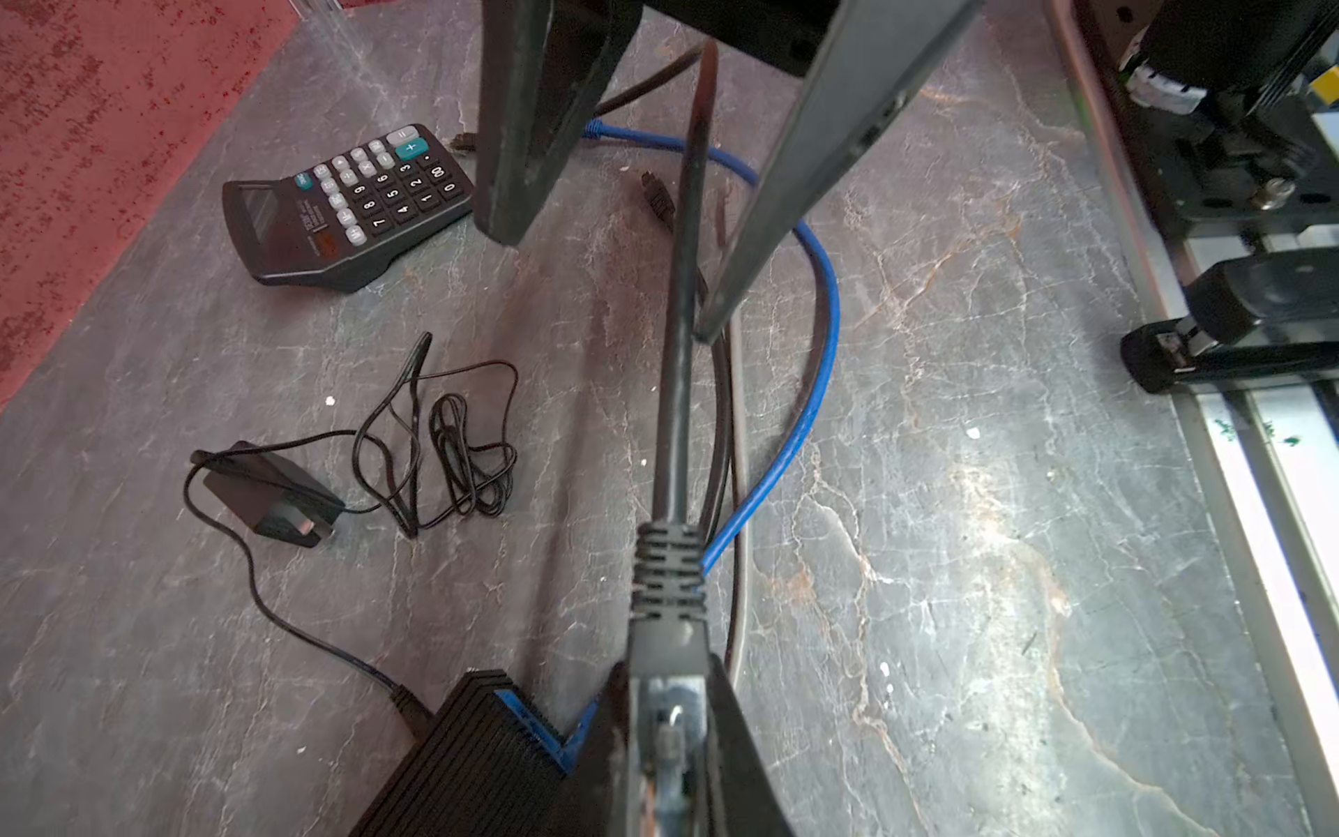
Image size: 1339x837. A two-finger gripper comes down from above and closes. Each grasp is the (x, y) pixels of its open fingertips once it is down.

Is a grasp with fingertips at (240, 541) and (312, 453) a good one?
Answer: Yes

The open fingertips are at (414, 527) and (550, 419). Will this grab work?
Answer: Yes

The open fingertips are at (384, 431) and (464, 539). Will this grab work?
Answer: No

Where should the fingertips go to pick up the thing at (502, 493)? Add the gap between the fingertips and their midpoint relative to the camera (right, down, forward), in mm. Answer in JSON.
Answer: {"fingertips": [[425, 410], [513, 518]], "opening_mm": 86, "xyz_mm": [-103, 22, 244]}

